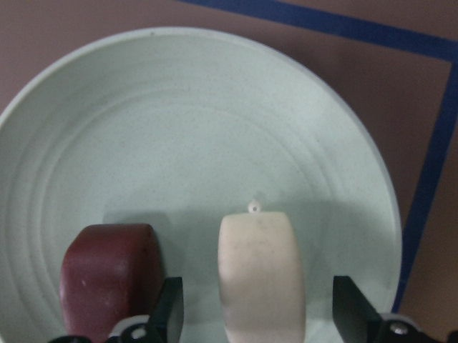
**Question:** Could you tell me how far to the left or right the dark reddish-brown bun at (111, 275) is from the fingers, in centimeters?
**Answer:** 6.2 cm left

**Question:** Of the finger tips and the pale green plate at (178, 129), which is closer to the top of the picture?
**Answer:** the pale green plate at (178, 129)

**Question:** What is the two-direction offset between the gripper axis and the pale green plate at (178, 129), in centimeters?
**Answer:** 3.8 cm left, then 7.8 cm up

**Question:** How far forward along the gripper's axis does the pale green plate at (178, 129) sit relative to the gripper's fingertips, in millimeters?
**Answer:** approx. 11 mm

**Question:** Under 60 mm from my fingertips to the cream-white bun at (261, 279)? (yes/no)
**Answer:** yes

